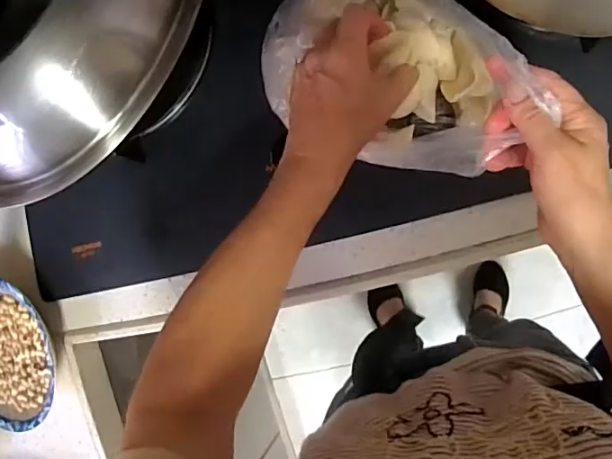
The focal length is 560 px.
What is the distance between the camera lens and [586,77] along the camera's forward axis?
45.1cm

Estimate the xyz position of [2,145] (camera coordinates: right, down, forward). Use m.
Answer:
(-0.246, -0.058, 0.394)

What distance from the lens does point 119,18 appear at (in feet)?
1.195

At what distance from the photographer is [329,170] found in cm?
36.2

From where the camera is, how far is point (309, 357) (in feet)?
4.282

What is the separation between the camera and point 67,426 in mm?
573

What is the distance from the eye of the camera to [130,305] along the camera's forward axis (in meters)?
0.550

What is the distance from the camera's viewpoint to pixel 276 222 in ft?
1.173

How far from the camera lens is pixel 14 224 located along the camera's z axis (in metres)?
0.597

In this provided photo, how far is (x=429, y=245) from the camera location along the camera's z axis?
491 millimetres

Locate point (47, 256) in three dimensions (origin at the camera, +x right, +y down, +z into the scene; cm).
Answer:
(-28.2, 3.5, 55.7)
